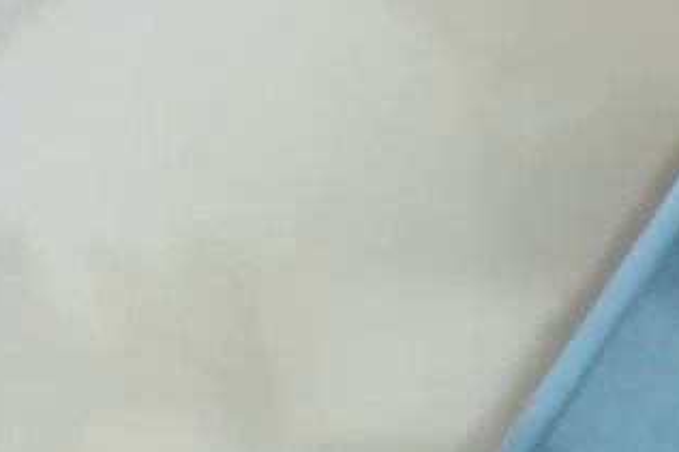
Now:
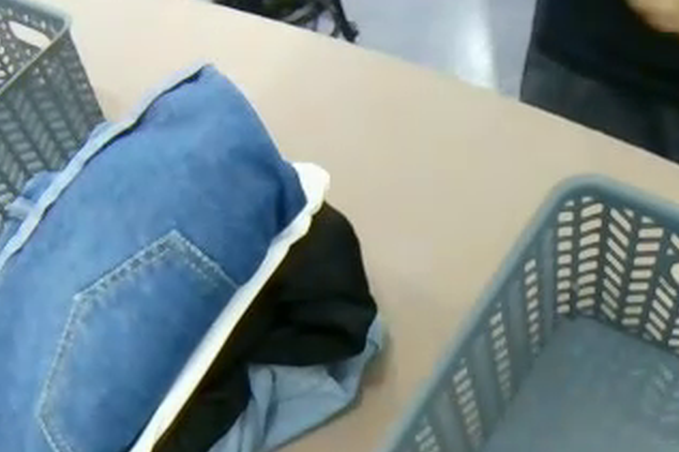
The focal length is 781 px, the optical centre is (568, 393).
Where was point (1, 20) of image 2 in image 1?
out of view
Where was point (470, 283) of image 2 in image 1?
[604, 30]
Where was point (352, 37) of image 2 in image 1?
out of view
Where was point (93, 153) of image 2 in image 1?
out of view
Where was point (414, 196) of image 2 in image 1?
out of view
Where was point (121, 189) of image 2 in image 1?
out of view
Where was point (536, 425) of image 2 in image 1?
out of view
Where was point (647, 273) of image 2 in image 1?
out of view
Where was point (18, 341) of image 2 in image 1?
out of view
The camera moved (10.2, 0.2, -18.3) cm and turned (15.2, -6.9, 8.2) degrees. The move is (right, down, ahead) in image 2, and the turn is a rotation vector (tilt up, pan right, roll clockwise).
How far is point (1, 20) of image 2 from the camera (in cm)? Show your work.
Same point in image 1: out of view, so can't triangulate
Depth ≈ 51.2 cm
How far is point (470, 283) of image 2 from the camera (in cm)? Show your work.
Same point in image 1: (604, 30)
Lens distortion: too large to triangulate
Depth ≈ 51.1 cm
